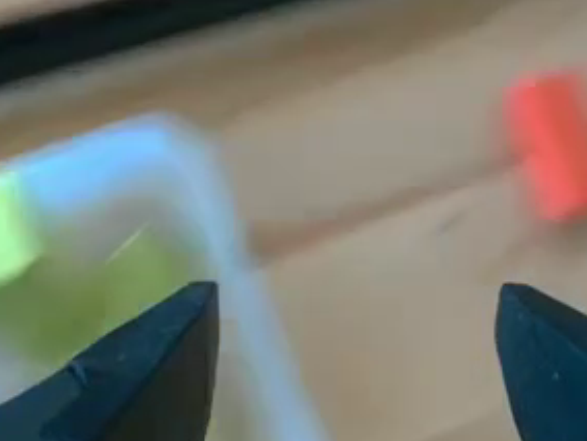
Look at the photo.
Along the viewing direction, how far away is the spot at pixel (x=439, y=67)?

approximately 29.3 centimeters

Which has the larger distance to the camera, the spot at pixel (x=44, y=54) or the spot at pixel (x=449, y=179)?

the spot at pixel (x=449, y=179)

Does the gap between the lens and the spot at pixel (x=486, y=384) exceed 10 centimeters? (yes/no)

yes

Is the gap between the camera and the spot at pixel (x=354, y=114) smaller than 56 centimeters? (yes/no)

yes

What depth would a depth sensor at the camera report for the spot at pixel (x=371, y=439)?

approximately 26.2 centimeters

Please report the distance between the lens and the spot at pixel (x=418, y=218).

approximately 28.0 centimeters

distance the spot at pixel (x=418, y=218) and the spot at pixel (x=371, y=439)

approximately 9.1 centimeters

